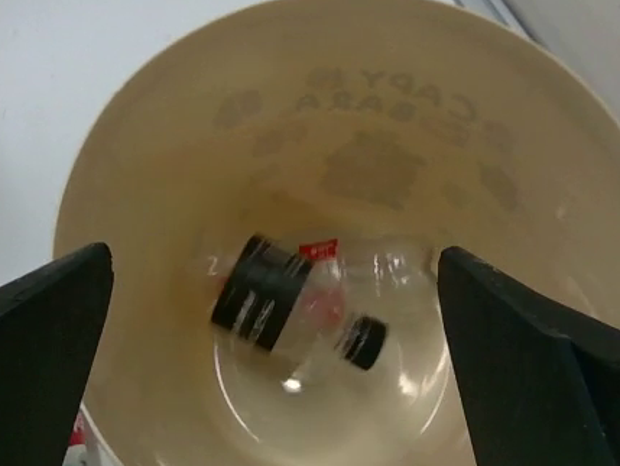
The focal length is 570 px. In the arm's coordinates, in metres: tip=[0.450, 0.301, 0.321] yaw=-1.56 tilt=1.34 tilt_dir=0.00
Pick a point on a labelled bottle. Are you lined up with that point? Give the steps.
Labelled bottle: at (279, 304)
Spot straight below the gripper: (284, 388)
Gap right in the picture ~ -0.003 m
Gap up in the picture ~ 0.041 m
Picture right, in the arm's axes = (cos(yaw), sin(yaw)) = (cos(-1.56), sin(-1.56)) = (0.011, -1.000)
Picture up, in the arm's axes = (-sin(yaw), cos(yaw)) = (1.000, 0.011)
Move = gap right * picture right + gap up * picture up = -0.003 * (0.011, -1.000) + 0.041 * (1.000, 0.011) = (0.041, 0.003) m
Goal = tip + move = (0.450, 0.301) + (0.041, 0.003) = (0.491, 0.304) m
Distance to move = sqrt(0.041**2 + 0.003**2) = 0.041 m
Lined up (within 0.02 m)? 0.041 >= 0.02, so no
